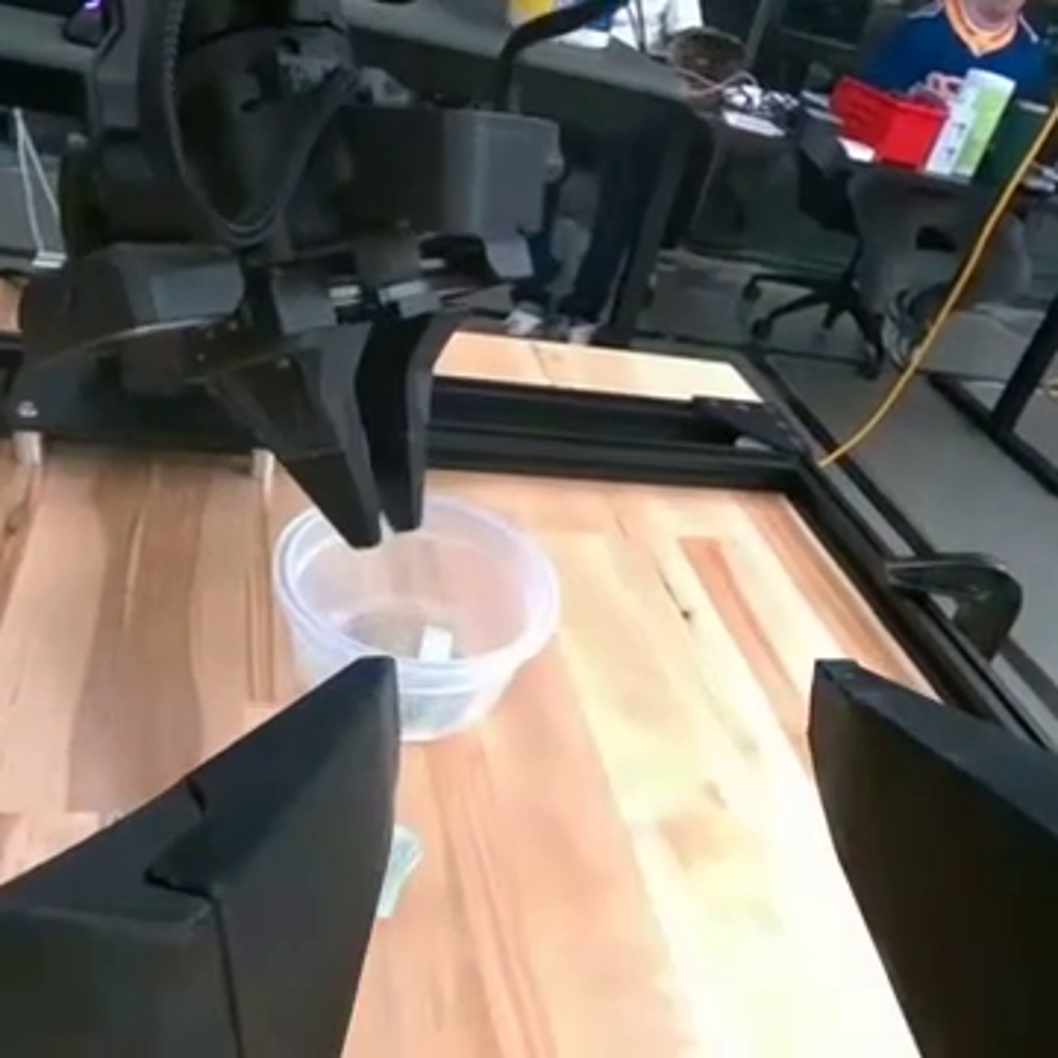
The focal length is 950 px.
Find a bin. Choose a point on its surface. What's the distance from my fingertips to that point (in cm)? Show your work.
Where the fingertips would meet: pixel (620, 694), depth ≈ 10.9 cm
Bin: pixel (418, 601), depth ≈ 39.9 cm
Forward = object depth - fingertip depth = 39.9 - 10.9 = 29.0 cm
Right of the fingertips ≈ -5.6 cm
Down from the fingertips ≈ 1.0 cm
Straight-line distance = sqrt(forward^2 + right^2 + down^2) = sqrt(29.0^2 + (-5.6)^2 + 1.0^2) = 29.6 cm
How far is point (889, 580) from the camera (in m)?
0.490
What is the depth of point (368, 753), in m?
0.088
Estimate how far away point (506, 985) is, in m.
0.282
